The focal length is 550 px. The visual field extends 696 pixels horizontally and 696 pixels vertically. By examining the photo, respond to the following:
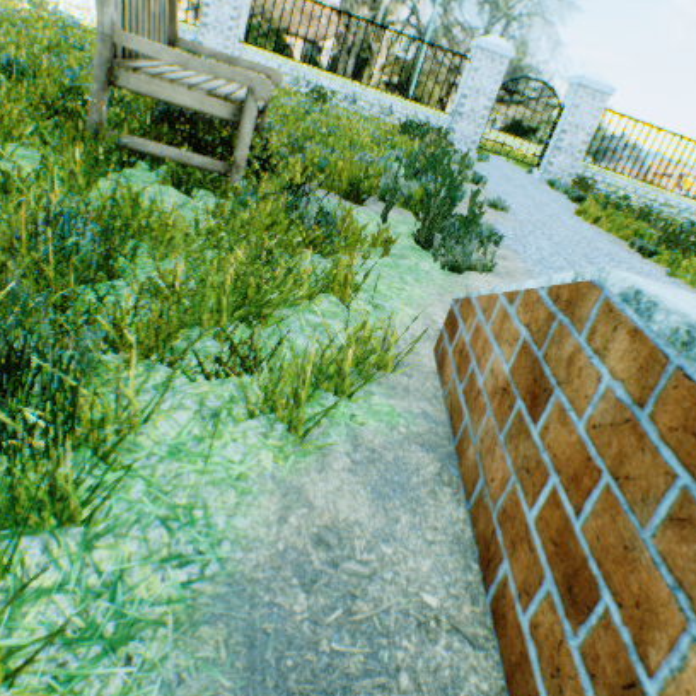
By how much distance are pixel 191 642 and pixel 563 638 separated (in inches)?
24.4

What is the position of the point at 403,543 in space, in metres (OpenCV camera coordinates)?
(0.14, 0.45, 1.32)

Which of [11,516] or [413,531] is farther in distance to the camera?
[413,531]

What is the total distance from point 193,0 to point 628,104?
160 feet

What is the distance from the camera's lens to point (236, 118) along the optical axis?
10.4 ft

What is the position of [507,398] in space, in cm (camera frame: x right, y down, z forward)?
(41, 12, 137)

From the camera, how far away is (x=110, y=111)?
146 inches

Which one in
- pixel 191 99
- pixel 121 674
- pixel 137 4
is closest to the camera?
pixel 121 674

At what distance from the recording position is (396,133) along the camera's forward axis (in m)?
9.31

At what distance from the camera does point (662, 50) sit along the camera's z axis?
54282 millimetres

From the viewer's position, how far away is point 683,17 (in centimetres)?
5215

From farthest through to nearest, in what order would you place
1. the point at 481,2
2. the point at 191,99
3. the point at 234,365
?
1. the point at 481,2
2. the point at 191,99
3. the point at 234,365

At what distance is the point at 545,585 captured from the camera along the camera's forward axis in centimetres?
100

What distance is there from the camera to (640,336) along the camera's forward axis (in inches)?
34.6

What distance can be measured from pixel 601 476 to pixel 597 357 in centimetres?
22

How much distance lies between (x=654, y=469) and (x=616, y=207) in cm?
991

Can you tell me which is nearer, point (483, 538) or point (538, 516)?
point (538, 516)

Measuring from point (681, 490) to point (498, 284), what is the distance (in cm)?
262

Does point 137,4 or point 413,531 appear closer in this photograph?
point 413,531

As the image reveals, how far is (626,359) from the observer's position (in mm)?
902

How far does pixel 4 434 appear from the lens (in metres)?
1.19

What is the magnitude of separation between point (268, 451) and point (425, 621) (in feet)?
1.84

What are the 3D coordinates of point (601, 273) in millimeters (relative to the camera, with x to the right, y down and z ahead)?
(516, -153, 1057)
